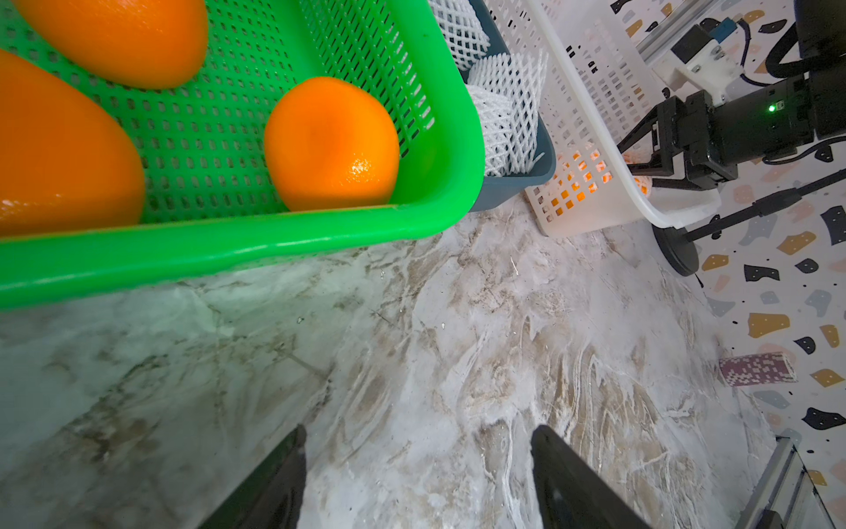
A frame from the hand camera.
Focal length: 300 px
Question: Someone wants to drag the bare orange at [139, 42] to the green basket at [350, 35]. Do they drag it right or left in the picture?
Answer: right

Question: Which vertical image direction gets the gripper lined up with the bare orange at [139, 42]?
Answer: up

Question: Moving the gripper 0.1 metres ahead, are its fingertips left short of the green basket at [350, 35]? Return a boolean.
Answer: true

